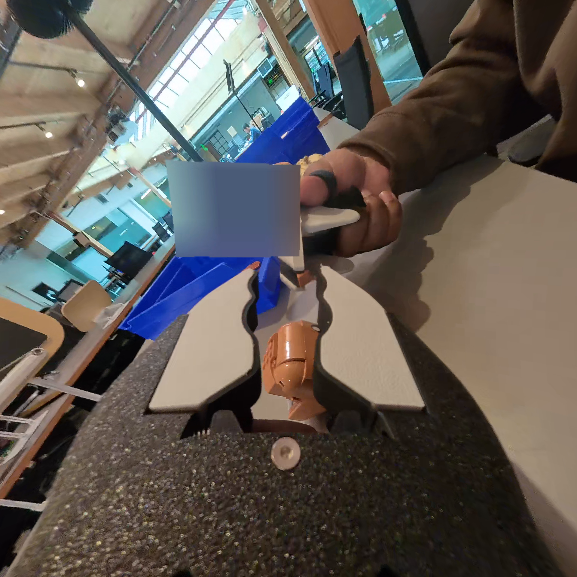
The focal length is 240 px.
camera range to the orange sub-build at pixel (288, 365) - 17 centimetres
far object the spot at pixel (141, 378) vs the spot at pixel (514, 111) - the spot at pixel (514, 111)
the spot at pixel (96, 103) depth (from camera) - 444 centimetres
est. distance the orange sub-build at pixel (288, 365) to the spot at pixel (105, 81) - 653 centimetres
